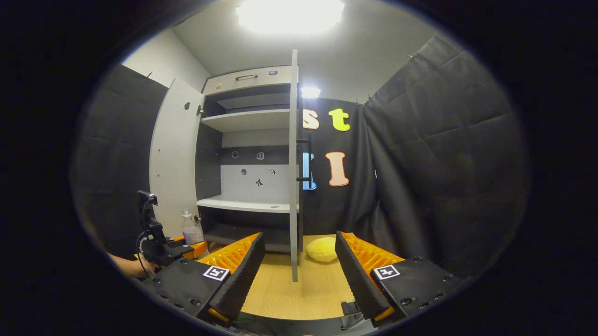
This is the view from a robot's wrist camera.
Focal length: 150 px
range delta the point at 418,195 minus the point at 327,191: -44 centimetres.
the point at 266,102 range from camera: 76 centimetres.
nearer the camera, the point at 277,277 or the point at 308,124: The point at 277,277.
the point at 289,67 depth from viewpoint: 57 centimetres.
